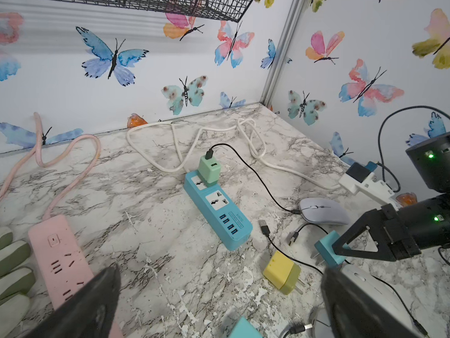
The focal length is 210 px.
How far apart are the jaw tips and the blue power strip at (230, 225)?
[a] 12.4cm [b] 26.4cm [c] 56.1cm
b
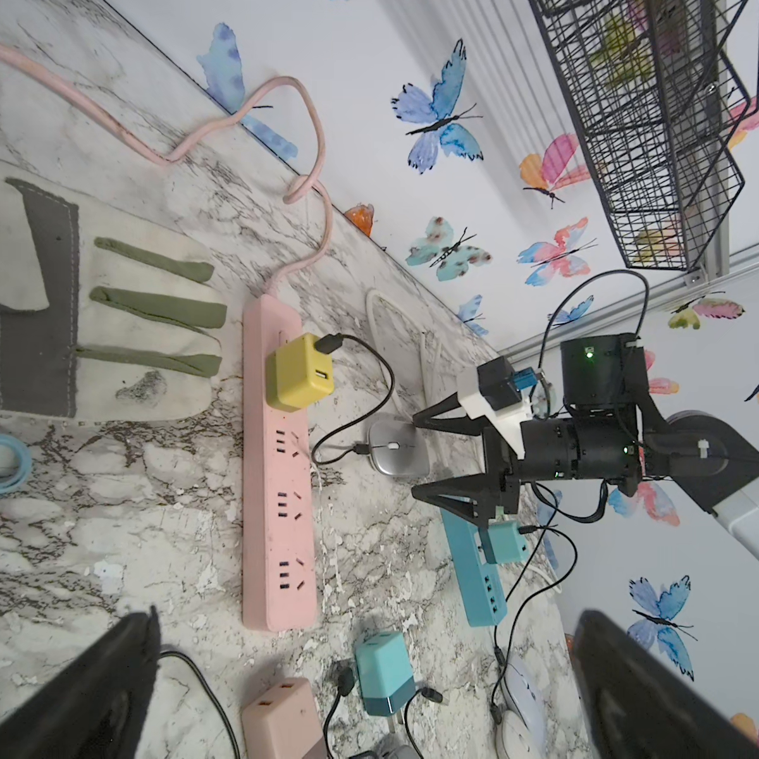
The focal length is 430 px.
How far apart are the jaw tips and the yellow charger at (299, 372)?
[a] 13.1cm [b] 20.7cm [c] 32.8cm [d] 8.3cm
b
